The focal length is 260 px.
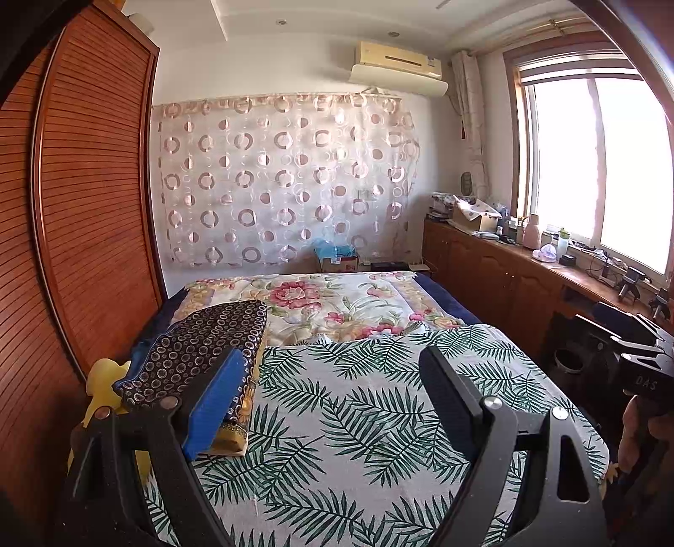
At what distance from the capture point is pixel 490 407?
2.59 inches

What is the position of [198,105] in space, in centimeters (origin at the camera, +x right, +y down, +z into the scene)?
(-103.3, -138.6, 148.8)

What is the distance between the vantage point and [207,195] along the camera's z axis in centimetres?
177.3

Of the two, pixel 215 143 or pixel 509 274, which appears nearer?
pixel 509 274

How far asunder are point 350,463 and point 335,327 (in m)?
0.74

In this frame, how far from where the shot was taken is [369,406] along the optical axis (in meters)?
0.34

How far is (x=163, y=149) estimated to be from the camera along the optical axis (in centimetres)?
154.9

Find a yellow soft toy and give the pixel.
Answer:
(105, 378)

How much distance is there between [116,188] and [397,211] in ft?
6.46

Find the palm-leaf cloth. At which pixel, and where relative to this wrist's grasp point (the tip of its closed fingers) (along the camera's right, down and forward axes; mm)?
(362, 404), offset (46, 141, 218)

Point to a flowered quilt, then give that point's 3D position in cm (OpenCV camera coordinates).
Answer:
(332, 303), at (0.8, 9.4, 118.5)

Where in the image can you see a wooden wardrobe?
[84,210]

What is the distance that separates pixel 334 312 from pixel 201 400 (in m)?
1.04

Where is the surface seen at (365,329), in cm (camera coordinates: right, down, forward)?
(13.1, 17.8, 97.7)

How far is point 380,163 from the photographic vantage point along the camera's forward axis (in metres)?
1.91

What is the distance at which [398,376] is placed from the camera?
0.40 meters

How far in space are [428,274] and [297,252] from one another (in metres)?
1.14

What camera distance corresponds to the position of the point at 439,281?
202.8 cm

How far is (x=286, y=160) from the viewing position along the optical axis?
1800 millimetres

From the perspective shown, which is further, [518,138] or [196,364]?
[518,138]

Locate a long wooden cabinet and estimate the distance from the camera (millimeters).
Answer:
[497, 274], 1372 millimeters

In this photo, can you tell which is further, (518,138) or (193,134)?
(193,134)
